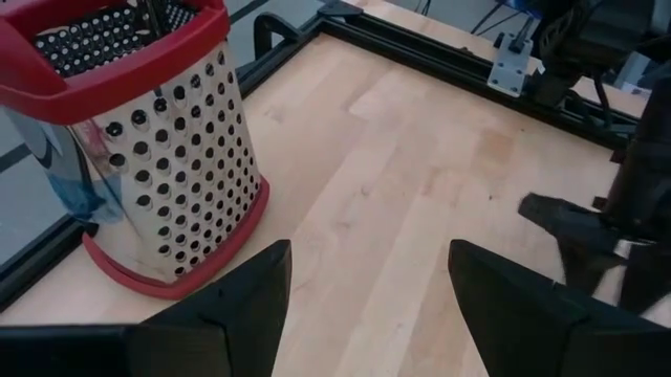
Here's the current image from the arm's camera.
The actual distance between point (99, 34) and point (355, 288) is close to 27.2 cm.
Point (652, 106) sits 25.1 cm from the camera.
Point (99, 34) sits 20.8 cm from the camera.
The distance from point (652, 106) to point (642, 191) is 6.4 cm.
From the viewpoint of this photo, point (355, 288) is 31.6 cm away.
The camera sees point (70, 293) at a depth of 28.3 cm.
